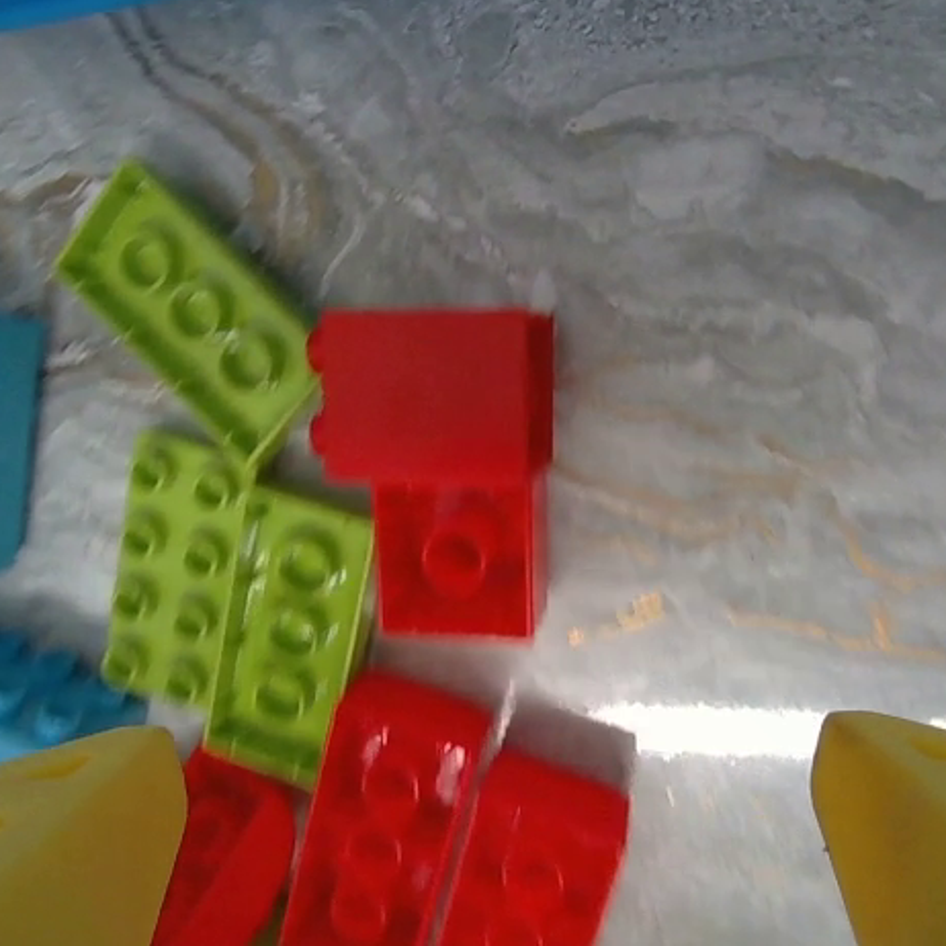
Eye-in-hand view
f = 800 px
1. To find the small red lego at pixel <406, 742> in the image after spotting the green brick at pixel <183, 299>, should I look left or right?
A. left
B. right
B. right
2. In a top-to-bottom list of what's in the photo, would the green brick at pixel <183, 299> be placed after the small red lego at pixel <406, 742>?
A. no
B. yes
A. no
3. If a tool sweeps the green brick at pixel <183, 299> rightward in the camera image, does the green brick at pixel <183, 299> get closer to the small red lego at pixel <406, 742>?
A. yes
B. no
A. yes
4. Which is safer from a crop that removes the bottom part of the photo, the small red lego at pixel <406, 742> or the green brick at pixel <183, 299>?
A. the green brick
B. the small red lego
A. the green brick
